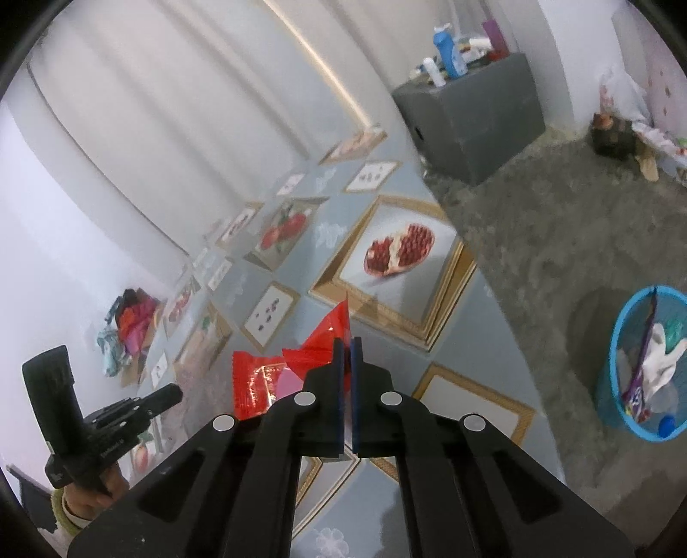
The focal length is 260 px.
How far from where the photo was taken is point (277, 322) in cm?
23.8

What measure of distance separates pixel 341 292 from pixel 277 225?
0.672 feet

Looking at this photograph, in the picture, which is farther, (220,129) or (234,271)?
(220,129)

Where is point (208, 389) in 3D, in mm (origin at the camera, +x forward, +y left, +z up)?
(240, 151, -114)

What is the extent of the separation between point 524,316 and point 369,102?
879 millimetres

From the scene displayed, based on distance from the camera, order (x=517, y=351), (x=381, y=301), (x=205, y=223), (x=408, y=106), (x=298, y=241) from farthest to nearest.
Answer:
(x=205, y=223), (x=408, y=106), (x=298, y=241), (x=381, y=301), (x=517, y=351)

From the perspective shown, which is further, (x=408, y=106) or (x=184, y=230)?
(x=184, y=230)

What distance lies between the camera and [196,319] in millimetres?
359

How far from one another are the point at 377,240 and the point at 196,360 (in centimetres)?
26.5

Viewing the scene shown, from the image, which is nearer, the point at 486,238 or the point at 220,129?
the point at 486,238

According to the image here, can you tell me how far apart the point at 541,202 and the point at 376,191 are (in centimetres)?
69.5

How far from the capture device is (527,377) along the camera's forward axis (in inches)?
4.16

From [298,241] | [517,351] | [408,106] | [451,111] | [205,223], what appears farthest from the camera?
[205,223]

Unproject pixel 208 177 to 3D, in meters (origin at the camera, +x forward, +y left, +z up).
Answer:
(1.023, 0.642, 0.483)

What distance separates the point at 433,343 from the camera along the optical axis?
0.477 feet

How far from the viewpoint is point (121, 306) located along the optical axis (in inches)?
39.55

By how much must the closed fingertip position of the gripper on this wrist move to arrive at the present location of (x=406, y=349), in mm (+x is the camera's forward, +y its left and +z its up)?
(23, -33, -2)

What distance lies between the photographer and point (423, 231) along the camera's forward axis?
203mm

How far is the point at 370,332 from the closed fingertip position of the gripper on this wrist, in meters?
0.047

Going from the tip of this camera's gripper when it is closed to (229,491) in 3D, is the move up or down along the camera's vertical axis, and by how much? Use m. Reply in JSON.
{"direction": "down", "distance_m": 0.018}

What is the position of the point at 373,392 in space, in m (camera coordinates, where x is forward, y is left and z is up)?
(0.085, -0.008, -0.037)

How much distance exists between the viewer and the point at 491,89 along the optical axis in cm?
61.3

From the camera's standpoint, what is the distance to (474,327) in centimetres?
13.7

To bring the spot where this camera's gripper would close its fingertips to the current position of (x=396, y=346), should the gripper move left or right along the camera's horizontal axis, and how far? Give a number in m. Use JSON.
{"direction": "right", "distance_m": 0.027}

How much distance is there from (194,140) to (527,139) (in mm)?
1391

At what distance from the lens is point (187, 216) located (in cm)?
112.5

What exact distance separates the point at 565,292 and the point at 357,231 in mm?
563
